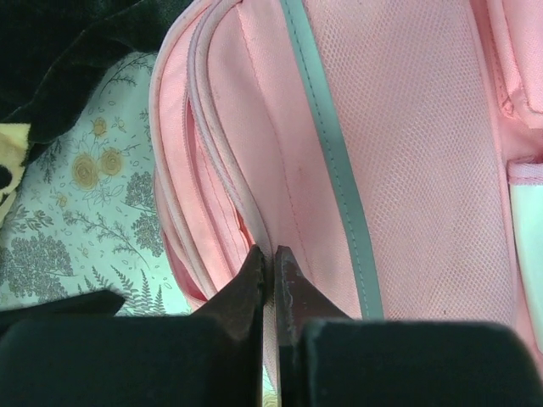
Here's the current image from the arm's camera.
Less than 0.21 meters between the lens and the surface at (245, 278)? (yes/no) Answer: yes
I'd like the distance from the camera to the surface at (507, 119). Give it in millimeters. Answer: 185
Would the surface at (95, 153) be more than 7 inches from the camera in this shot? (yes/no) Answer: yes
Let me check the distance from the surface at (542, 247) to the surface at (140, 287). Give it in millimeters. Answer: 367
